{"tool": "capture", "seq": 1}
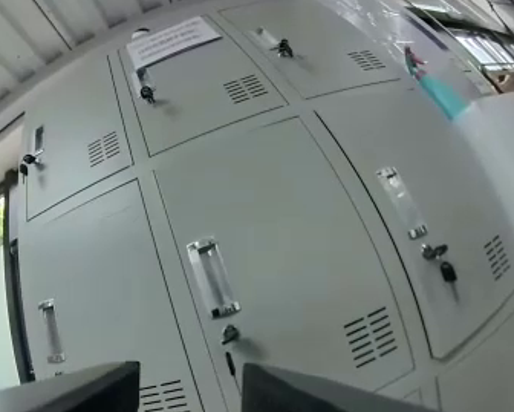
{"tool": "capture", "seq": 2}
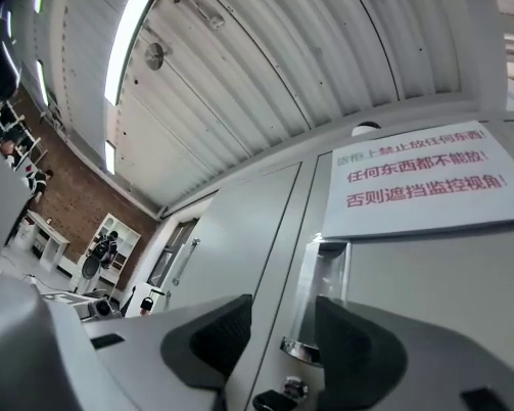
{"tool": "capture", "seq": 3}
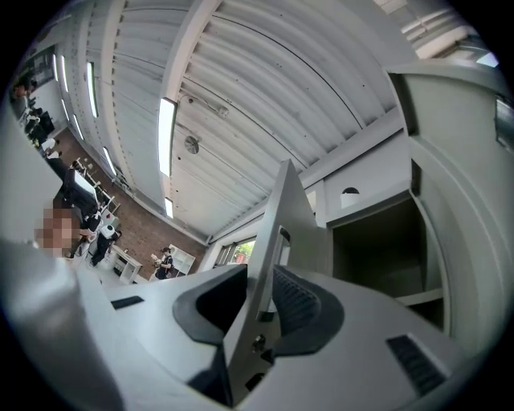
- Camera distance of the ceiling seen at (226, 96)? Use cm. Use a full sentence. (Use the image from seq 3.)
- The distance between the camera and the ceiling seen at (226, 96) comes out to 95.5cm.
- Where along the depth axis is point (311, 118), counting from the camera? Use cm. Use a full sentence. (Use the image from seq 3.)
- Point (311, 118) lies at roughly 93.8cm from the camera.
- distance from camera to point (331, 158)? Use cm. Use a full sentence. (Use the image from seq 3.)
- The depth of point (331, 158) is 105.0cm.
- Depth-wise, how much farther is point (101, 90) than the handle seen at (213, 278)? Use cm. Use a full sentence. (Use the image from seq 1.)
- How much farther point (101, 90) is than the handle seen at (213, 278) from the camera: 15.8cm.
